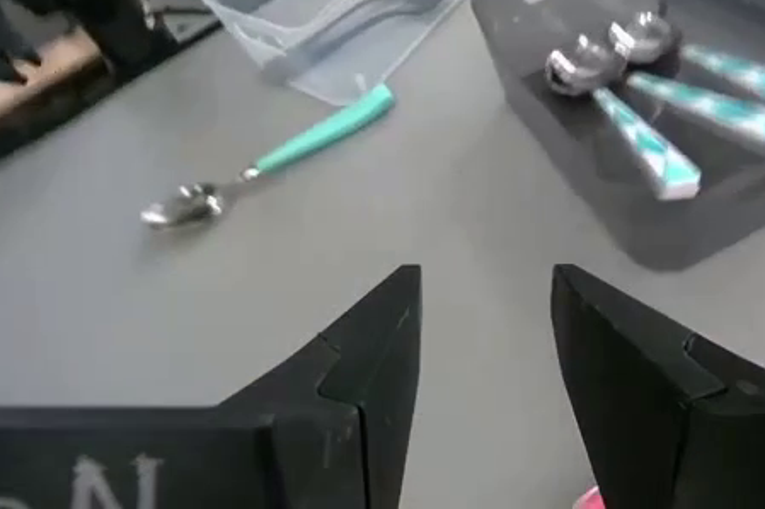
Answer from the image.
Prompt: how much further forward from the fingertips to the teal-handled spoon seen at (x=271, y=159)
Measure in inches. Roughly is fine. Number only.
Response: 11

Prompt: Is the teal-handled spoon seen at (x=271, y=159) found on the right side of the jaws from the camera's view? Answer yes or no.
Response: No

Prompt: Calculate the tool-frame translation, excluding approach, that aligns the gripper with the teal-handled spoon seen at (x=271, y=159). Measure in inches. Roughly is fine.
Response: 5 left, then 2 down

